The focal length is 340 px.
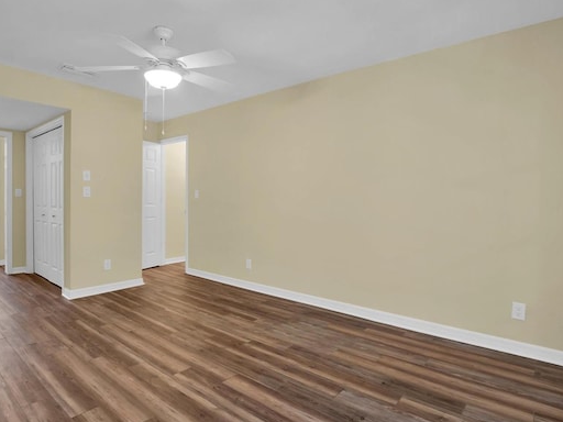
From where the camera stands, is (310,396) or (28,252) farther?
(28,252)

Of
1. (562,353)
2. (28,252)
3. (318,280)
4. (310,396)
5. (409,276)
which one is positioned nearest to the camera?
(310,396)

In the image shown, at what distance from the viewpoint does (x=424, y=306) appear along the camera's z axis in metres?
2.99

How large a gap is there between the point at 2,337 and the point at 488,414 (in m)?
3.56

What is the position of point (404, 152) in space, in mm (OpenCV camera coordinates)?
(1122, -540, 3097)

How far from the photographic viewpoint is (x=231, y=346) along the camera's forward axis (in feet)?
8.71

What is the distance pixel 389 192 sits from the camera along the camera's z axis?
125 inches

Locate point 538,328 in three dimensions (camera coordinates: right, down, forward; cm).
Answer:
(190, 87, 252)

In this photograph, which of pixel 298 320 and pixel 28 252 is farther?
pixel 28 252

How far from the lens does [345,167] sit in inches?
137

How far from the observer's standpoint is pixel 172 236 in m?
5.99

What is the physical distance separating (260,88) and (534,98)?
2.63 m

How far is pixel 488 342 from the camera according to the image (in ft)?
8.83

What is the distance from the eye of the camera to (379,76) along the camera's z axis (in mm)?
3213

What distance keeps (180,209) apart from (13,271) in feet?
8.75

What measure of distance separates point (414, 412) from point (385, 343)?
0.89 m

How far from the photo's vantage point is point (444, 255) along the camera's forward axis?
2.90m

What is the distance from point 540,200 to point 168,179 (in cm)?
525

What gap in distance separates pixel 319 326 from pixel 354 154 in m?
1.72

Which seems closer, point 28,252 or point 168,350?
point 168,350

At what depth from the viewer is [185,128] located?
5.14m

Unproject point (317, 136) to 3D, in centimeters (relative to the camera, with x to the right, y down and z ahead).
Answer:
(39, -81, 369)

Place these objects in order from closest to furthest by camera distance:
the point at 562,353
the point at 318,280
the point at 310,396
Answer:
the point at 310,396, the point at 562,353, the point at 318,280
